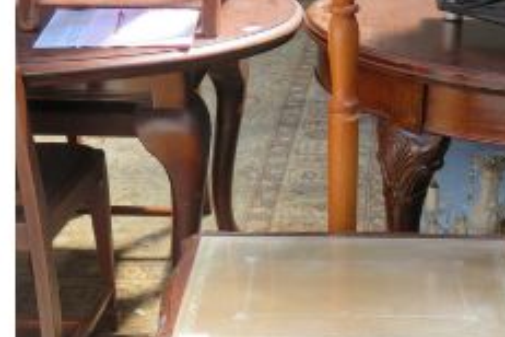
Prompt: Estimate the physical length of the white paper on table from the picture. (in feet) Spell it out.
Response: one foot

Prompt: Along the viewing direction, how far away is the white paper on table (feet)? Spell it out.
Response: nine feet

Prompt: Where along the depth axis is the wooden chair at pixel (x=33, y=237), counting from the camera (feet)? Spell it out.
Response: eight feet

